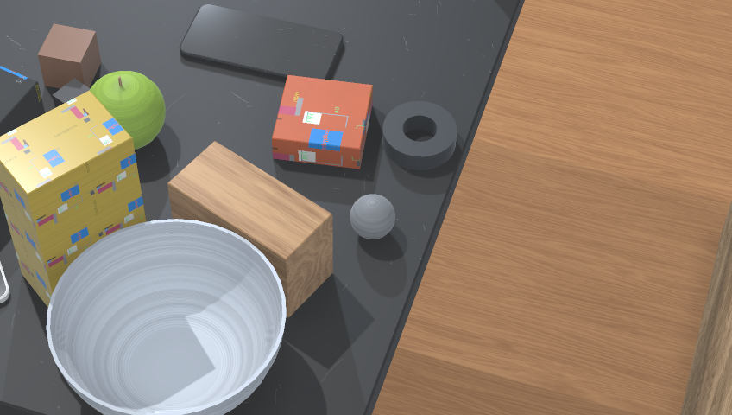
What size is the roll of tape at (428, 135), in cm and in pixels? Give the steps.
True span: about 6.7 cm
Opposite edges: (382, 135), (456, 135)
Span in pixels = 456 - 382 = 74 px
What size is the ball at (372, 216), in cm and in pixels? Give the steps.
True span: about 3.9 cm
Opposite edges: (372, 194), (372, 239)
Span in pixels = 239 - 194 = 45 px
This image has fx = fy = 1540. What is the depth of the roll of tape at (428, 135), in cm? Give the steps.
Distance from the camera = focal length * true span / span in pixels = 1540 * 6.7 / 74 = 139.4 cm
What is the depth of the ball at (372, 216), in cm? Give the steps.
Distance from the camera = focal length * true span / span in pixels = 1540 * 3.9 / 45 = 133.5 cm
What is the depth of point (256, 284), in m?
1.265
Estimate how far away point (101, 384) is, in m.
1.241
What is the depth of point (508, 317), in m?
2.261
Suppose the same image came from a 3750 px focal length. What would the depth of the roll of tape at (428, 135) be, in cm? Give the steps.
Distance from the camera = focal length * true span / span in pixels = 3750 * 6.7 / 74 = 339.5 cm
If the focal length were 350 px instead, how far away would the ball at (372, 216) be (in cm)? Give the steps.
Distance from the camera = focal length * true span / span in pixels = 350 * 3.9 / 45 = 30.3 cm
